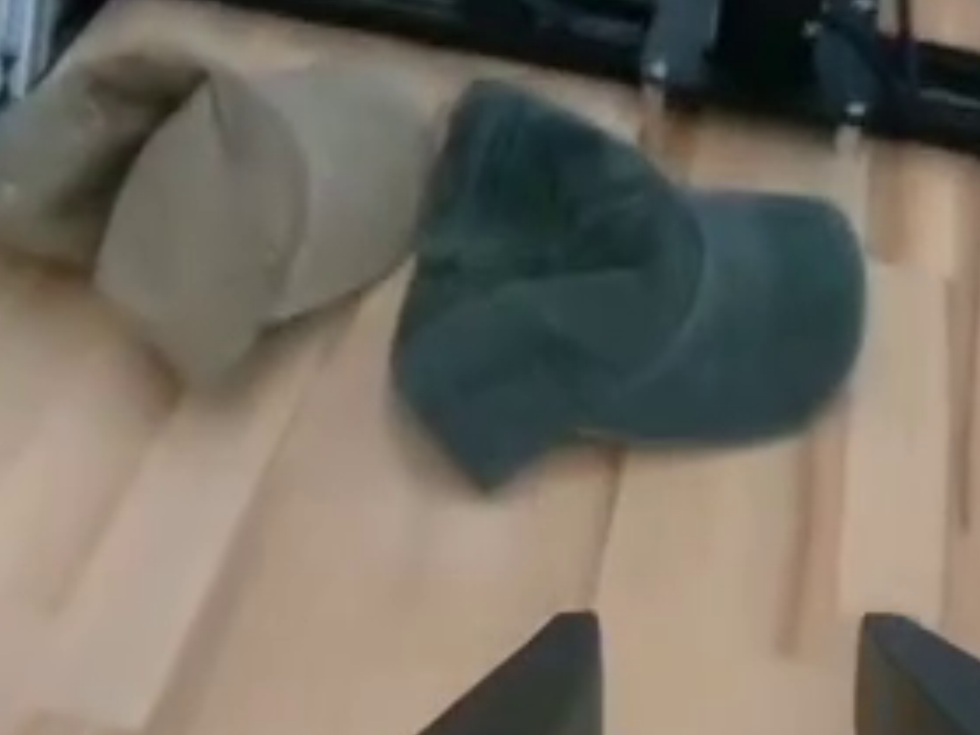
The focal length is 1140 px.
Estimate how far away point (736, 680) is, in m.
0.418
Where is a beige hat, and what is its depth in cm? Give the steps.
Position in the image: (201, 180)
Edges: (121, 54), (304, 310)
Size in the image = √((304 - 121)² + (310 - 54)²) = 315 px
Real size ≈ 12.3 cm
Distance = focal length · real size / size in the image = 1140 · 12.3 / 315 = 44.5 cm
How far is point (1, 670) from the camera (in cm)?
38.9
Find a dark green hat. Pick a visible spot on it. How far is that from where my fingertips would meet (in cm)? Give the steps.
Where the fingertips would meet: at (744, 661), depth ≈ 10.9 cm
Dark green hat: at (635, 306), depth ≈ 46.9 cm
Forward = object depth - fingertip depth = 46.9 - 10.9 = 36.0 cm
Right of the fingertips ≈ -1.0 cm
Down from the fingertips ≈ -8.5 cm
Total distance = √(forward² + right² + down²) = √(36.0² + (-1.0)² + (-8.5)²) = 37.0 cm
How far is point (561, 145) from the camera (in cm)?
50.7
